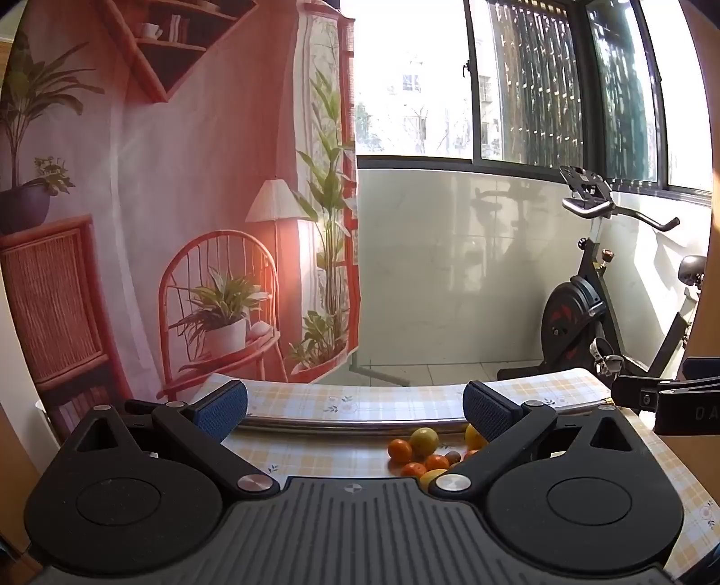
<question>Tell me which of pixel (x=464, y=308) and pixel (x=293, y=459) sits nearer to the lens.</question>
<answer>Pixel (x=293, y=459) is nearer.</answer>
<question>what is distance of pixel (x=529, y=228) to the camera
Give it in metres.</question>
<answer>Close to 1.504 m.</answer>
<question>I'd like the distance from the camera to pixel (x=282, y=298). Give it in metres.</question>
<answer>Approximately 1.051 m.</answer>
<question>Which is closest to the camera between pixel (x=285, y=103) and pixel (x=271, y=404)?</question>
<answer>The nearer one is pixel (x=271, y=404).</answer>
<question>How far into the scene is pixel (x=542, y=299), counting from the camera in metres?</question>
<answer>Roughly 1.612 m from the viewpoint.</answer>
